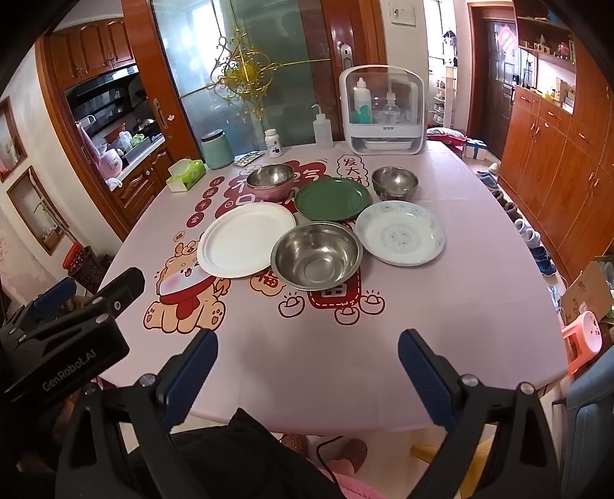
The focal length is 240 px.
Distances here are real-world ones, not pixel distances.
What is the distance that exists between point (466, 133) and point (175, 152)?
340.2 centimetres

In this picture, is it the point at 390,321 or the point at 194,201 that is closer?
the point at 390,321

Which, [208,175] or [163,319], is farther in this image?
[208,175]

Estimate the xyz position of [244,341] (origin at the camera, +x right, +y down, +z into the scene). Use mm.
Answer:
(-103, 125, 357)

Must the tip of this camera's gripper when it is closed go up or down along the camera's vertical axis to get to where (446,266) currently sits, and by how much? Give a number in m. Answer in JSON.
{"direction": "up", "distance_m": 0.033}

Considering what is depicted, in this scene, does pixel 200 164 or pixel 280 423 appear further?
pixel 200 164

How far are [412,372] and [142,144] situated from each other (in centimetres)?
216.5

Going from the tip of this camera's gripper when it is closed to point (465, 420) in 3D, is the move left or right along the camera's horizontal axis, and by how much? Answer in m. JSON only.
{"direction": "right", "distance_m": 0.049}

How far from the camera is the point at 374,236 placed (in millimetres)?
453

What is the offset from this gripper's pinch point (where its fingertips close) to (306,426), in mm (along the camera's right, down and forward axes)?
(-3, 182, 133)

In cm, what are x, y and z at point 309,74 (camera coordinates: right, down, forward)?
(0.5, -68.0, 63.7)

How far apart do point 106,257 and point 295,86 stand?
1.68 m

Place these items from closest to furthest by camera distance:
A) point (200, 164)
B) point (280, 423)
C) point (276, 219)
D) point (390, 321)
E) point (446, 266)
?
point (280, 423) → point (390, 321) → point (446, 266) → point (276, 219) → point (200, 164)

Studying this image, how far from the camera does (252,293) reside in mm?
417

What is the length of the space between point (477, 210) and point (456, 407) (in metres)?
0.58

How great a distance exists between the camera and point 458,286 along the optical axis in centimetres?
35.5

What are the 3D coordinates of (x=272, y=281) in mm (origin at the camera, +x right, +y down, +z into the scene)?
(-66, 31, 429)

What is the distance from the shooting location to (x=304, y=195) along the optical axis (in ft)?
1.84

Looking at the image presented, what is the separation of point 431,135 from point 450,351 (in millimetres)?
2554

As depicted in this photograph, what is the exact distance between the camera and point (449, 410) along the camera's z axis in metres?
0.06

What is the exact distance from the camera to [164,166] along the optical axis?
1.64 meters

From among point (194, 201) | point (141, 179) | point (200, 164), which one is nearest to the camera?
point (194, 201)

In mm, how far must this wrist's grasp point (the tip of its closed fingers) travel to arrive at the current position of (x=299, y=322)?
245

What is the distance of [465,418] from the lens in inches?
1.98

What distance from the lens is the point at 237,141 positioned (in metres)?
0.84

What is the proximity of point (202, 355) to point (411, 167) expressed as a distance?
719 mm

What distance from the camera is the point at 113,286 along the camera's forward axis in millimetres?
99
